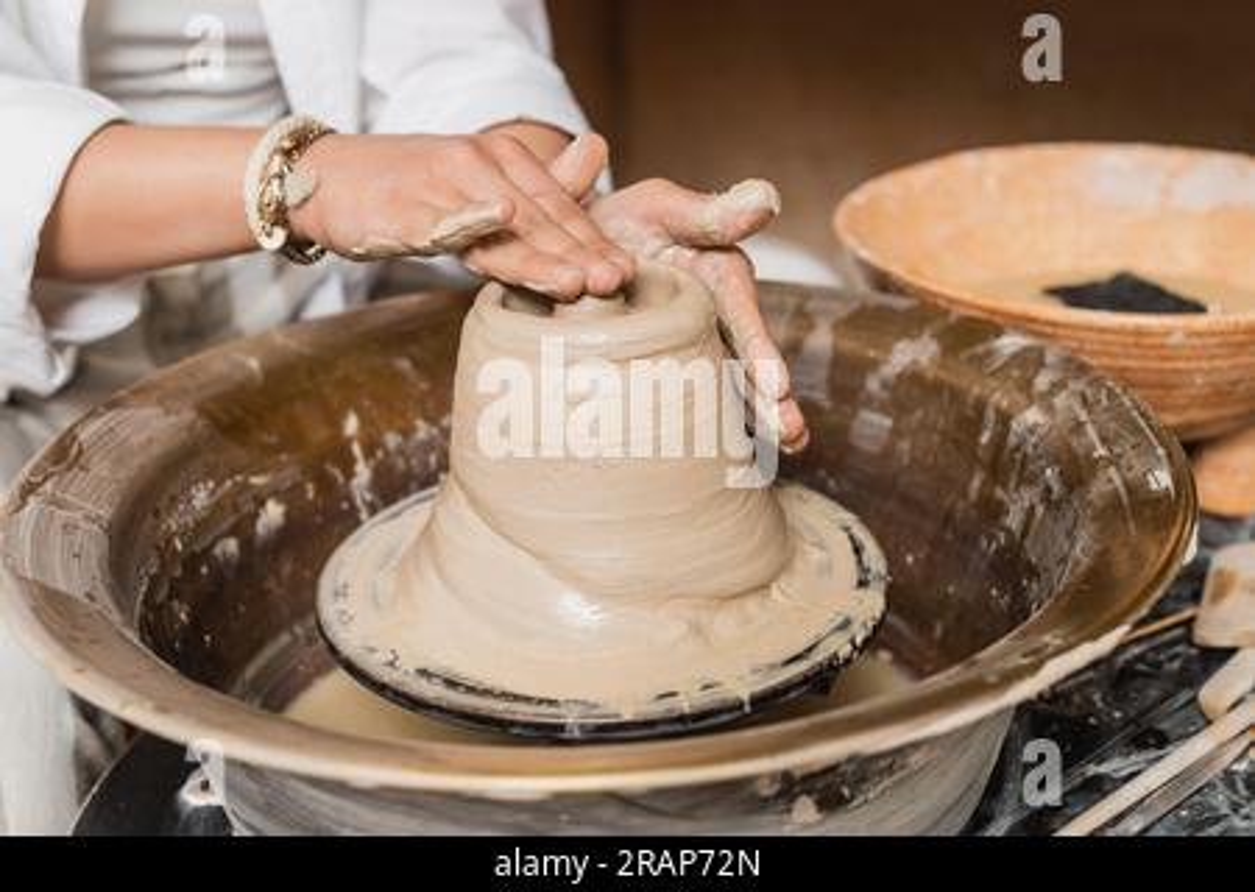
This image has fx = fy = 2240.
The real width of the pottery wheel at (598, 556) is roughly 0.233 meters.
Seen from the camera, the pottery wheel at (598, 556) lies at a depth of 0.946 meters.
The vector from the beaded bracelet at (283, 185) to the pottery wheel at (598, 556) has a length of 0.227 meters.
